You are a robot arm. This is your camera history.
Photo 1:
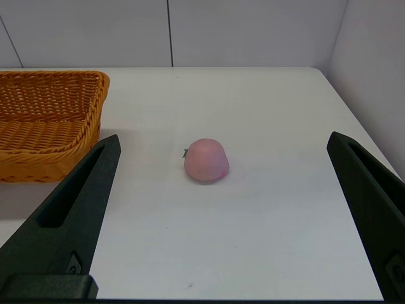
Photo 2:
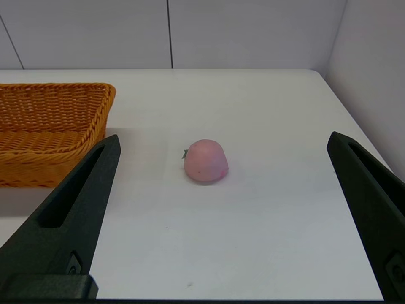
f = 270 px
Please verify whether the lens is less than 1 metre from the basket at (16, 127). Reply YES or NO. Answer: YES
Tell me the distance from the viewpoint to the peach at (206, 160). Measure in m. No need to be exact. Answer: 0.35 metres
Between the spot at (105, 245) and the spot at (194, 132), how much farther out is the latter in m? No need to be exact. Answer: 0.17 metres
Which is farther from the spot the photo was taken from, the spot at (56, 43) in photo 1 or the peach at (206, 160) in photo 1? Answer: The spot at (56, 43) in photo 1
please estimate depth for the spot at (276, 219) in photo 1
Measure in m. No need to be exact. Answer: 0.33 metres
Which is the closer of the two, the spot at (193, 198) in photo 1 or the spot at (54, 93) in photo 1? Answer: The spot at (193, 198) in photo 1
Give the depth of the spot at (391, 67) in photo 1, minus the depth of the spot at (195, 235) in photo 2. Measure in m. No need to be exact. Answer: 0.15 metres
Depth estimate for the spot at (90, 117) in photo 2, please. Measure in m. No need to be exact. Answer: 0.46 metres
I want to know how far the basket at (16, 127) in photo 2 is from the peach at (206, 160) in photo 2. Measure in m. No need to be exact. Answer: 0.36 metres
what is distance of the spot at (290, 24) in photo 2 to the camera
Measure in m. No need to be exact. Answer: 0.64 metres
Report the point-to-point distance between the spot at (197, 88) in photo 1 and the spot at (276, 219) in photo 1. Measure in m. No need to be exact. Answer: 0.37 metres
